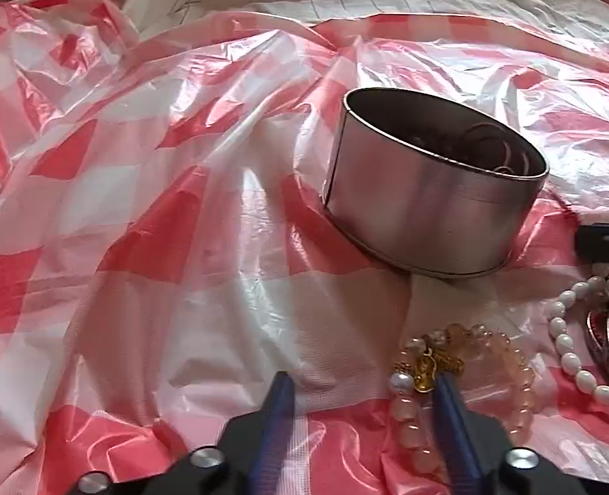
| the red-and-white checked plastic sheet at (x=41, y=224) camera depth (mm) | 189 |
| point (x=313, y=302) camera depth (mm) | 147 |
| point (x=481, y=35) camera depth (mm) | 441 |
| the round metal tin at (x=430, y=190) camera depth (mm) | 133 |
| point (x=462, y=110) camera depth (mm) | 194 |
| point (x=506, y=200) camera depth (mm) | 133 |
